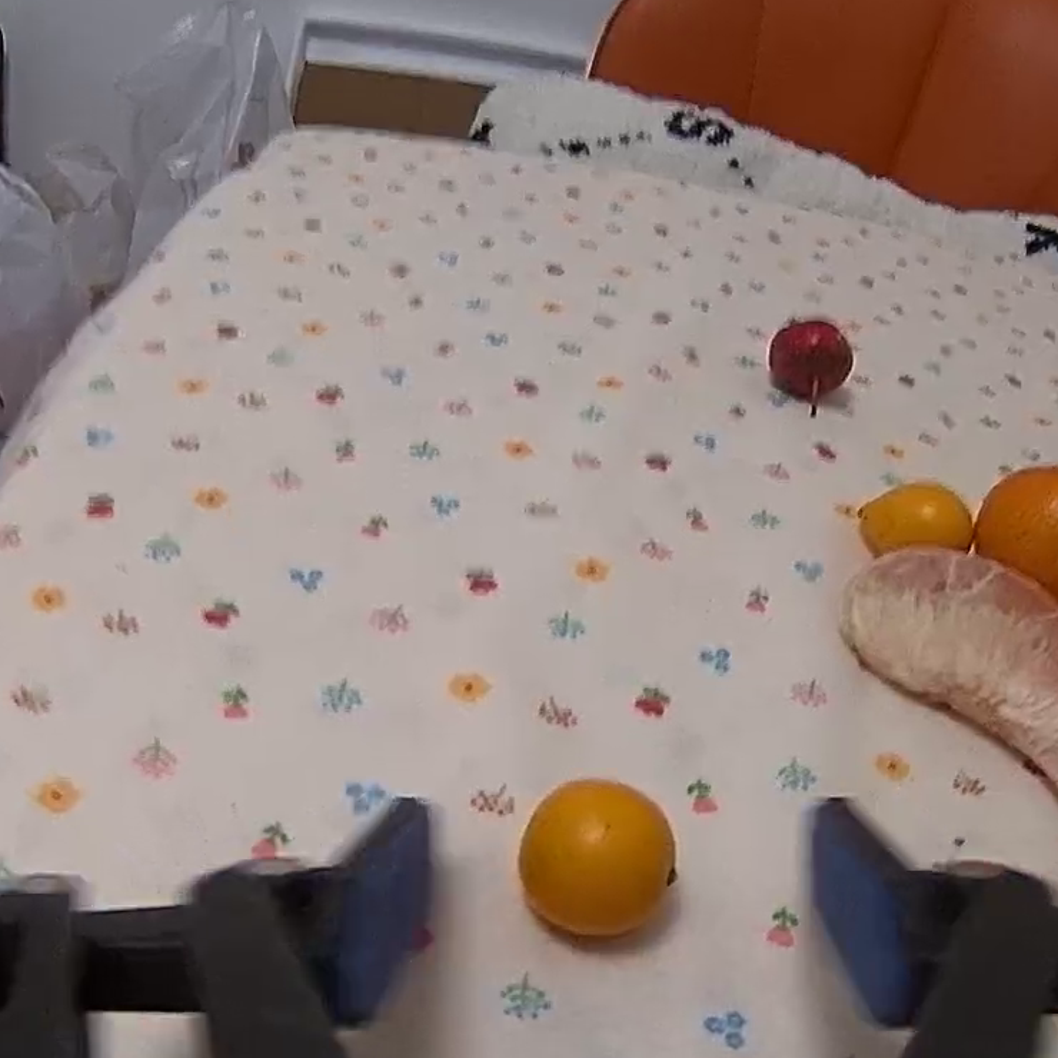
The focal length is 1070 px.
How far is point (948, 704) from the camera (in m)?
0.230
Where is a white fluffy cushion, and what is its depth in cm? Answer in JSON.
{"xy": [784, 167], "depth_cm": 73.0}
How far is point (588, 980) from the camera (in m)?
0.163
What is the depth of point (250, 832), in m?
0.169
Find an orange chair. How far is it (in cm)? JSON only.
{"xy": [904, 53], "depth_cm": 77.9}
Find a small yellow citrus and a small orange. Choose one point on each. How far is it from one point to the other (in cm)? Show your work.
Small yellow citrus: pixel (912, 522), depth ≈ 26.3 cm
Small orange: pixel (595, 855), depth ≈ 15.7 cm
Offset across the image ≈ 9.4 cm
Depth offset = 26.3 − 15.7 = 10.6 cm
Straight-line distance = √(offset across the image² + depth offset²) = √(9.4² + 10.6²) = 14.2 cm
